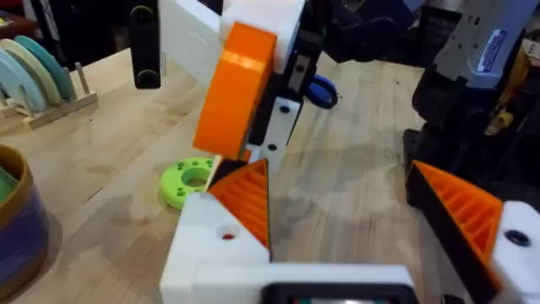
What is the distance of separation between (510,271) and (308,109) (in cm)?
53.3

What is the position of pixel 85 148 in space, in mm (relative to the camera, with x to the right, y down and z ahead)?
(-273, -10, 461)

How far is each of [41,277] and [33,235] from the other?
53 millimetres

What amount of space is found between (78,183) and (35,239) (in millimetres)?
135

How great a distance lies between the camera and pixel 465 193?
0.14 metres

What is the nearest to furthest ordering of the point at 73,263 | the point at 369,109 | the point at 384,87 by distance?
the point at 73,263
the point at 369,109
the point at 384,87

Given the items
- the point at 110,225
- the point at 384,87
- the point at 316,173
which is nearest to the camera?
the point at 110,225

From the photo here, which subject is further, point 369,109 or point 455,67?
point 369,109

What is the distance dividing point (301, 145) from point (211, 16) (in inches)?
11.91

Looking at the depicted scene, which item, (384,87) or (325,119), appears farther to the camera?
(384,87)

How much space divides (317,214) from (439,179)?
24.7cm

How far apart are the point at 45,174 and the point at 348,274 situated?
1.440 feet

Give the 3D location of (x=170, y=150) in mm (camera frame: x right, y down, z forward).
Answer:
(-150, -7, 472)

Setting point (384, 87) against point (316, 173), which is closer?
point (316, 173)

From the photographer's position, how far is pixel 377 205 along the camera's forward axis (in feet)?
1.35

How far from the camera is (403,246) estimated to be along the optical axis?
0.36 meters

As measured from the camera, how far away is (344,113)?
2.015 ft

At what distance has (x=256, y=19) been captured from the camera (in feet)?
0.41

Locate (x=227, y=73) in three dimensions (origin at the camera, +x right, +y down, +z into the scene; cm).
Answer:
(-1.5, -3.1, 11.6)

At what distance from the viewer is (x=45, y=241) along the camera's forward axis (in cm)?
29.3

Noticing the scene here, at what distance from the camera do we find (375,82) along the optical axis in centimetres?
75.9

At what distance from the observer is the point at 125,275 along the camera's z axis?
303mm

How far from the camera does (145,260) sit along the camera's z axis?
317 millimetres
